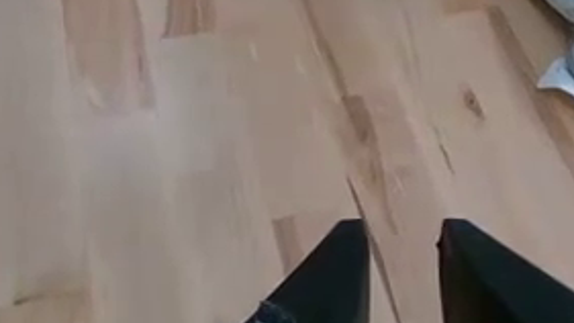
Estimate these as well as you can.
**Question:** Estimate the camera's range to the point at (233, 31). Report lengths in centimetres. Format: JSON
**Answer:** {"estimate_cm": 40.0}

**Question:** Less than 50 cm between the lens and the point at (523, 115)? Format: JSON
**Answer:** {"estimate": true}

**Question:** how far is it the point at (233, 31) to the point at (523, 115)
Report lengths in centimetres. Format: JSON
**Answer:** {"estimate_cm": 17.8}

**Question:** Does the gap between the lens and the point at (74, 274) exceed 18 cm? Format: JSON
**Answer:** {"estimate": true}

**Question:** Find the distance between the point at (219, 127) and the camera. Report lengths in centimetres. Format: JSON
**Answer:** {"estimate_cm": 36.4}

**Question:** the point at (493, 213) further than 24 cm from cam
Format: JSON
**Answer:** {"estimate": true}

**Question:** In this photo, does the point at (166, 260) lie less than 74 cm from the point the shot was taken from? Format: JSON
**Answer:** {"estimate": true}

